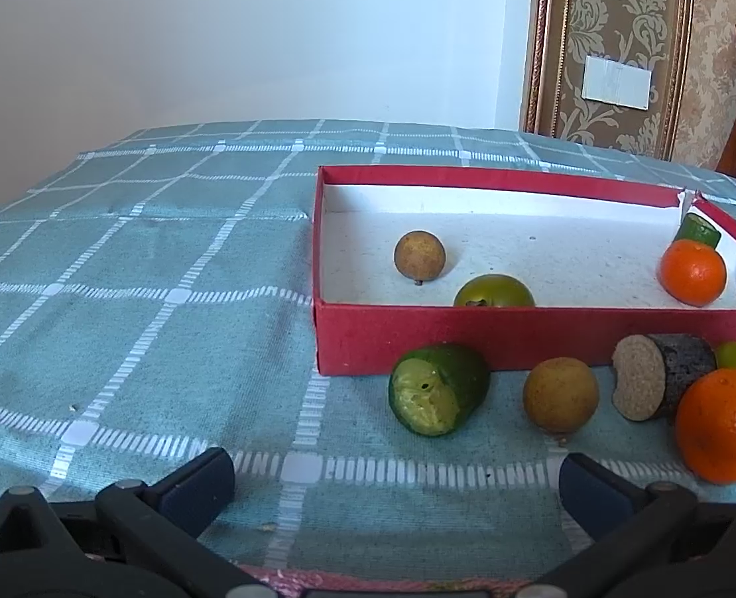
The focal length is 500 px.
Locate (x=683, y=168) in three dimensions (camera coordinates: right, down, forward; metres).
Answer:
(0.469, -0.206, 0.615)

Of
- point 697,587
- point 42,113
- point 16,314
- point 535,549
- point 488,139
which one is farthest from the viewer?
point 42,113

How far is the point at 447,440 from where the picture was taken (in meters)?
0.168

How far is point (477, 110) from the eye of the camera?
2.981ft

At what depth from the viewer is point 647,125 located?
0.891 meters

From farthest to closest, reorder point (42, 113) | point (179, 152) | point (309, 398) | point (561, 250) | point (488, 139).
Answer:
point (42, 113)
point (488, 139)
point (179, 152)
point (561, 250)
point (309, 398)

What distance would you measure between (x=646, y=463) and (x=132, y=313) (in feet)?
0.808

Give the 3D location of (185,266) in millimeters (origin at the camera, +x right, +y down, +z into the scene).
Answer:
(-109, -21, 282)

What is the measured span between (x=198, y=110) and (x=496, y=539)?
0.868m

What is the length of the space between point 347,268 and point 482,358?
0.378 feet

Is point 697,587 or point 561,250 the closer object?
point 697,587

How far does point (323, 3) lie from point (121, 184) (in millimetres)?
550

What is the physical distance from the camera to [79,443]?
0.517 feet

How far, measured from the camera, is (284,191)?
0.395 metres

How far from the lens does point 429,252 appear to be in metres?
0.251

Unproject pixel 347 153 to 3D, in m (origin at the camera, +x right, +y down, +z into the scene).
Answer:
(-0.022, -0.153, 0.505)

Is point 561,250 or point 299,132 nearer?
point 561,250

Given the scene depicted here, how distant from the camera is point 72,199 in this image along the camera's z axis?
1.300 feet

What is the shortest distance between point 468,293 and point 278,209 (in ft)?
0.663

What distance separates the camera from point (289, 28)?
0.771 m

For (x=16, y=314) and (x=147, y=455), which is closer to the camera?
(x=147, y=455)

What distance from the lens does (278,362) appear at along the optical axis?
8.07 inches

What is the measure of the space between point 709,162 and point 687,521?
1322mm
